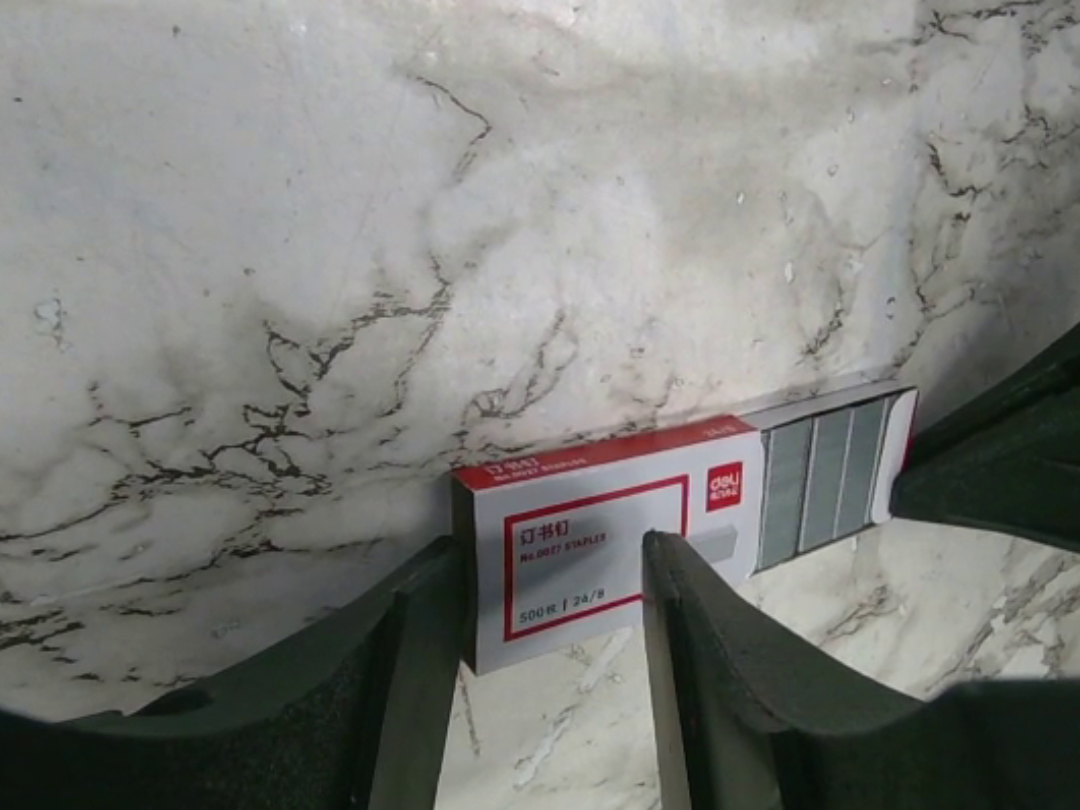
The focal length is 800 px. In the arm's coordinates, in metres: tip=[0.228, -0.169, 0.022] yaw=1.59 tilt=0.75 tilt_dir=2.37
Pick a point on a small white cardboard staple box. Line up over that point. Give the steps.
Small white cardboard staple box: pixel (550, 526)
Spot straight below the gripper: (547, 545)
Error right in the picture ≈ 0.001 m
Error up in the picture ≈ 0.004 m
Picture right, in the arm's axes = (cos(yaw), sin(yaw)) = (cos(1.59), sin(1.59)) = (-0.019, 1.000)
Picture up, in the arm's axes = (-sin(yaw), cos(yaw)) = (-1.000, -0.019)
Move = error right · picture right + error up · picture up = 0.001 · (-0.019, 1.000) + 0.004 · (-1.000, -0.019) = (-0.004, 0.001) m
New position = tip + move = (0.228, -0.169) + (-0.004, 0.001) = (0.224, -0.168) m
Length of the move = √((-0.004)² + 0.001²) = 0.004 m
Already lined up (within 0.02 m)? 0.004 < 0.02, so yes
